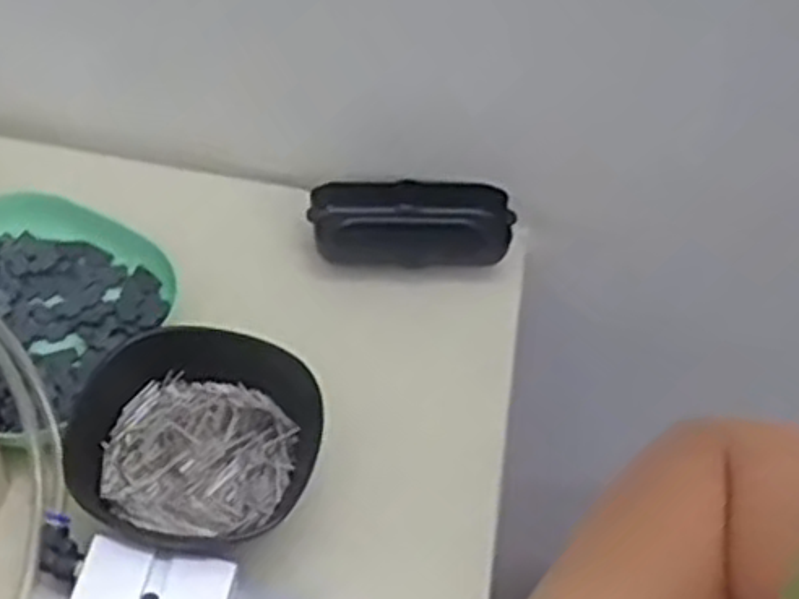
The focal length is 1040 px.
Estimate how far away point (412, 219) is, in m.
0.56
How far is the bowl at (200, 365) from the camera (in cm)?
47.2
